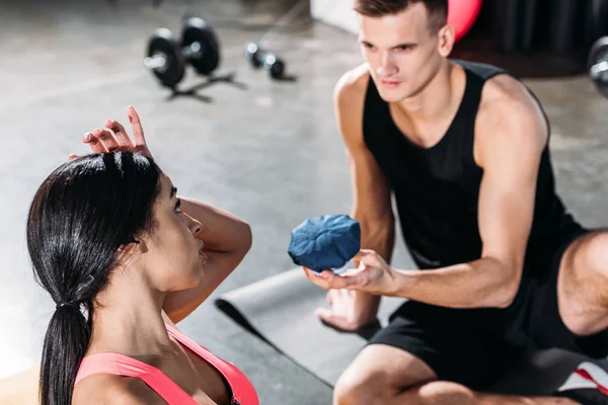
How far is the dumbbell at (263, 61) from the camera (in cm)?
484.4
